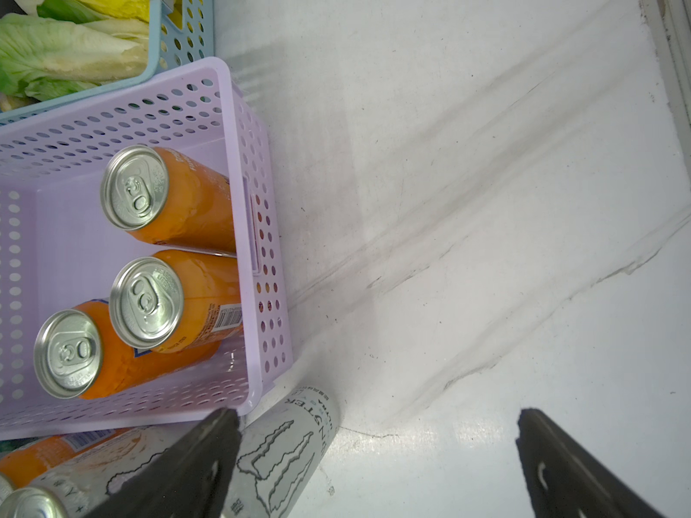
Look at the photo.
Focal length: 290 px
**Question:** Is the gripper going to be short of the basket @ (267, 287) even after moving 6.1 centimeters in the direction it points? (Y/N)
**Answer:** Y

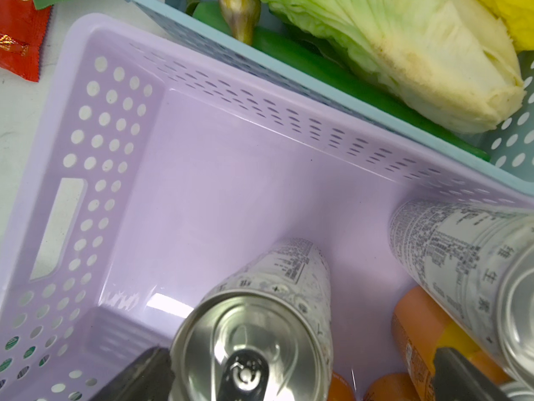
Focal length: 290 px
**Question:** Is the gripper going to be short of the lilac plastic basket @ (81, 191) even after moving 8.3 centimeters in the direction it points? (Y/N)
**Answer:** Y

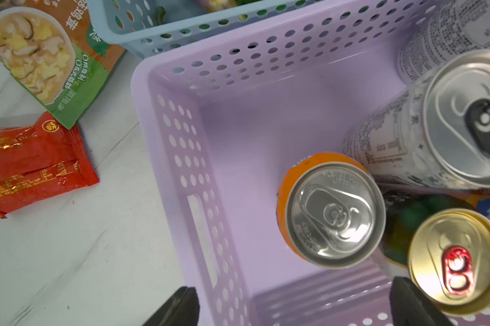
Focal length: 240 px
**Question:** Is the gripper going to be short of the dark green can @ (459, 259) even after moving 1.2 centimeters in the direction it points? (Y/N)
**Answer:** Y

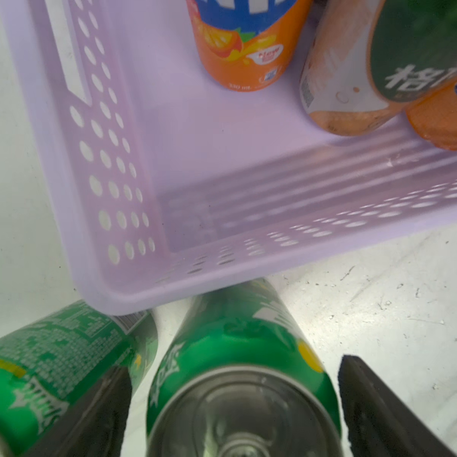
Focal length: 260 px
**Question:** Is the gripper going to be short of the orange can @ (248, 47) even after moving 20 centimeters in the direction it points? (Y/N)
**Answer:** N

